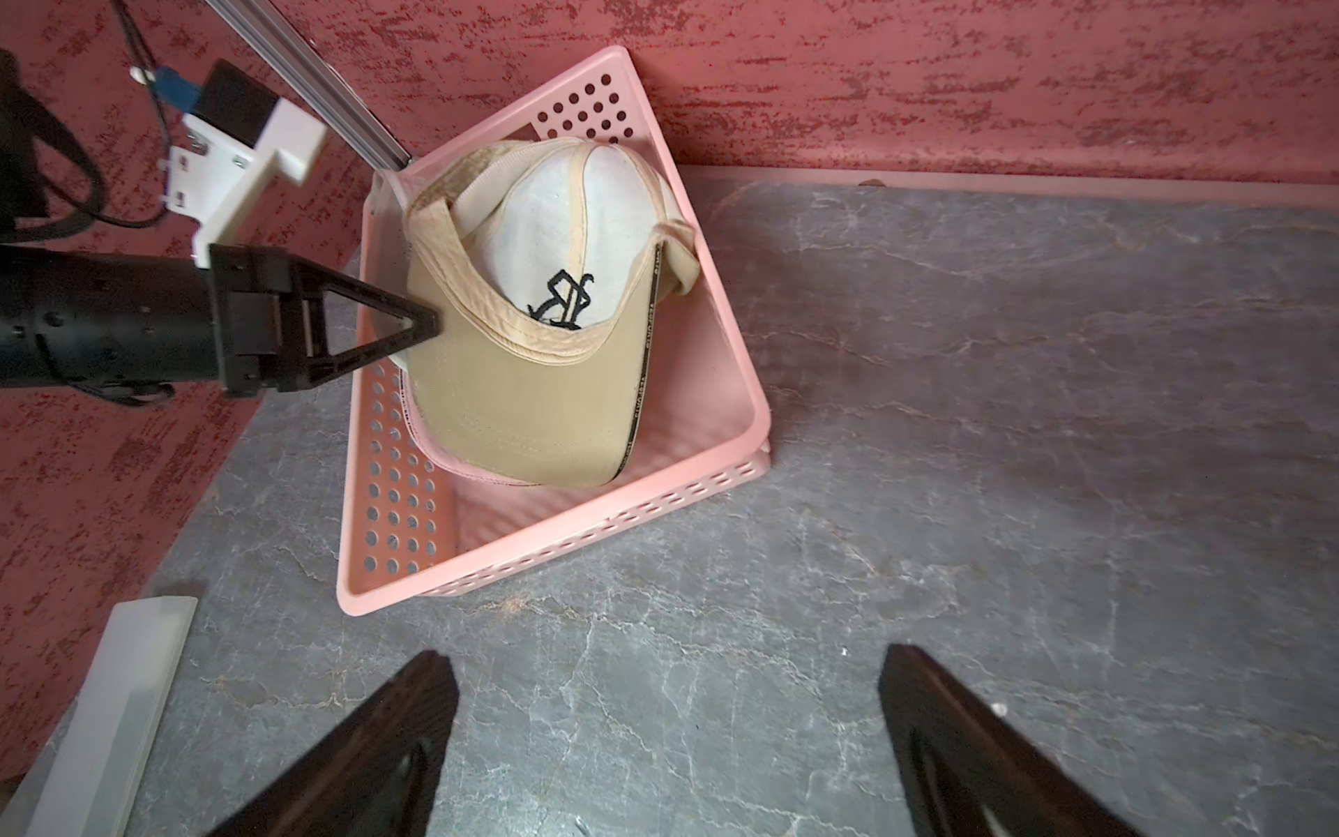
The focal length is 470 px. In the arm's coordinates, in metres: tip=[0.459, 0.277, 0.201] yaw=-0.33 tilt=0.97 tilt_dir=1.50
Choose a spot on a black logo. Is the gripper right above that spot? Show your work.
Black logo: at (569, 298)
Spot straight below the gripper: (784, 669)
Offset right in the image ≈ -0.114 m
Offset up in the image ≈ 0.209 m
Image right, in the arm's axes = (cos(yaw), sin(yaw)) = (cos(-0.33), sin(-0.33)) = (0.946, -0.324)
Image up, in the arm's axes = (-sin(yaw), cos(yaw)) = (0.324, 0.946)
Move = offset right × image right + offset up × image up = -0.114 × (0.946, -0.324) + 0.209 × (0.324, 0.946) = (-0.040, 0.235) m
Target = tip + move = (0.459, 0.277) + (-0.040, 0.235) = (0.419, 0.512) m
Distance to move = √((-0.040)² + 0.235²) = 0.238 m
Lined up (within 0.02 m)? 0.238 ≥ 0.02, so no
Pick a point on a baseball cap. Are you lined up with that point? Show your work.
Baseball cap: at (546, 231)
Spot straight below the gripper: (784, 669)
Offset right in the image ≈ -0.127 m
Offset up in the image ≈ 0.254 m
Image right, in the arm's axes = (cos(yaw), sin(yaw)) = (cos(-0.33), sin(-0.33)) = (0.946, -0.324)
Image up, in the arm's axes = (-sin(yaw), cos(yaw)) = (0.324, 0.946)
Move = offset right × image right + offset up × image up = -0.127 × (0.946, -0.324) + 0.254 × (0.324, 0.946) = (-0.038, 0.281) m
Target = tip + move = (0.459, 0.277) + (-0.038, 0.281) = (0.421, 0.558) m
Distance to move = √((-0.038)² + 0.281²) = 0.284 m
Lined up (within 0.02 m)? 0.284 ≥ 0.02, so no
